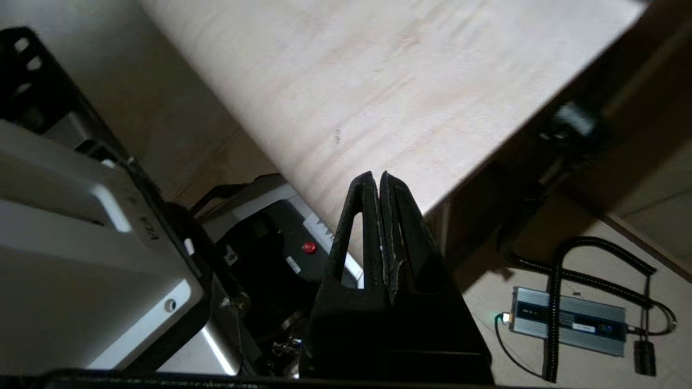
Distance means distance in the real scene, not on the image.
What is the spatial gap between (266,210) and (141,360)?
1.673 feet

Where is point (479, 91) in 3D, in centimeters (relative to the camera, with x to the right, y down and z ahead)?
(7.3, -5.8, 19.4)

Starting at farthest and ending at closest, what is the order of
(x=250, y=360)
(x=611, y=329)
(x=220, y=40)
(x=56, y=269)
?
1. (x=611, y=329)
2. (x=250, y=360)
3. (x=220, y=40)
4. (x=56, y=269)

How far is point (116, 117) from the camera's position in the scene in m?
1.404

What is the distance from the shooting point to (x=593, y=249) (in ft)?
2.691

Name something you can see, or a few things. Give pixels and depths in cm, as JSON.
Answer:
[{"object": "power brick", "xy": [568, 319], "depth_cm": 78.1}]

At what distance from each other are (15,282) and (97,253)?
1.86 inches

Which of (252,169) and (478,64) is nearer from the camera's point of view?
(478,64)

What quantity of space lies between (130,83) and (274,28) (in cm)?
150.7

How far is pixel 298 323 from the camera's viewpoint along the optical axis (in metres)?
0.753

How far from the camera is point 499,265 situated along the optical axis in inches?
34.15

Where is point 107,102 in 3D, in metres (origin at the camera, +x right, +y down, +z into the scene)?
(-1.010, -0.389, 1.445)

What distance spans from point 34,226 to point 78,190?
108 millimetres

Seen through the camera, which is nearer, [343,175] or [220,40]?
[343,175]

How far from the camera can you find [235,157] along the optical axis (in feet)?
3.887

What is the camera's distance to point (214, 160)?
1206mm

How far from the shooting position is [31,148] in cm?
27.2

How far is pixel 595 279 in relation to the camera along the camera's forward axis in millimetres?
801
